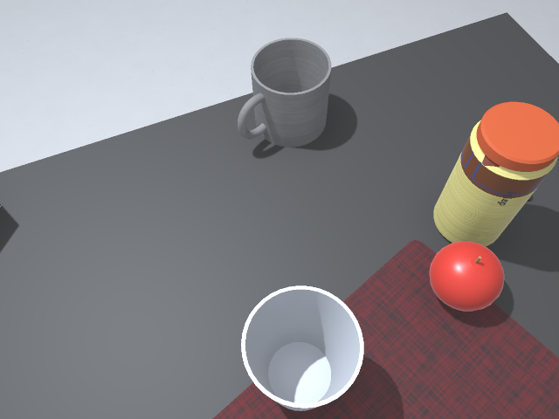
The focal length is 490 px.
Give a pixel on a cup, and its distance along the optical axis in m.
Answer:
(302, 346), 0.469 m

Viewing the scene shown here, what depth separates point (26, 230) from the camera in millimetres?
543

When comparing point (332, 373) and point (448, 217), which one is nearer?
point (332, 373)

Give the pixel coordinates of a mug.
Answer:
(288, 109)

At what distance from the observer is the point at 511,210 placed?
0.454 m

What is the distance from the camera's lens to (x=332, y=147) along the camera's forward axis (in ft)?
1.955

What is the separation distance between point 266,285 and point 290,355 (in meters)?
0.076

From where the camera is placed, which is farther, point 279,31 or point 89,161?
point 279,31

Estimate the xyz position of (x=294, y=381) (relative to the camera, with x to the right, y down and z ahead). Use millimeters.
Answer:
(14, 158, 453)

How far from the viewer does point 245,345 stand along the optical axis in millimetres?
373

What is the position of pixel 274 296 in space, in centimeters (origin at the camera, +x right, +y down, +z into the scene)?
(-0.4, 6.9, 39.0)

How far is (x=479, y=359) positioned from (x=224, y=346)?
24.0 centimetres

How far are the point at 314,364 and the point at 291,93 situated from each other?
0.274m

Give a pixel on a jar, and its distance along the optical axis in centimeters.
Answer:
(498, 172), 41.1 centimeters

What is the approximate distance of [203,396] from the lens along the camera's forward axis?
45.1 cm

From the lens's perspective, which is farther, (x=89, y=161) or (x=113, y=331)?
(x=89, y=161)

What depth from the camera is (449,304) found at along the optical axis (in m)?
0.465

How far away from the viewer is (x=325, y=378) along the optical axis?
454mm

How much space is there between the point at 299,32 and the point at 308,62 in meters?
1.088

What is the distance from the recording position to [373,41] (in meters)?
1.569
